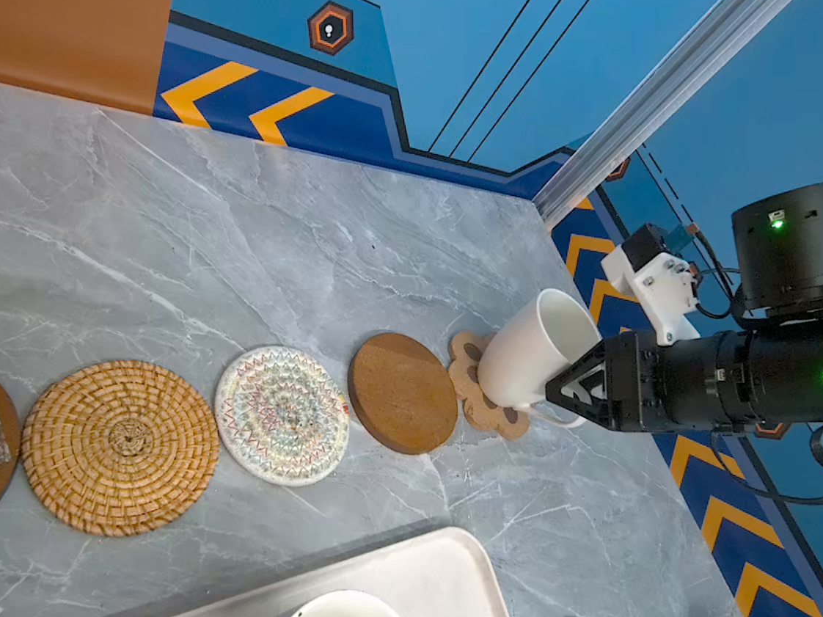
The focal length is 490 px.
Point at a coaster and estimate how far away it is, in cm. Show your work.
Pixel: (281, 406)
Edges: (237, 358), (325, 475)
Size in pixels = sqrt((325 - 237)^2 + (475 - 358)^2) = 146 px
Real size ≈ 10.6 cm
Depth = focal length * real size / size in pixels = 490 * 10.6 / 146 = 35.6 cm
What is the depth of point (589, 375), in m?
0.407
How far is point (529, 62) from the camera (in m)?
0.574
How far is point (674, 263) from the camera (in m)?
0.370
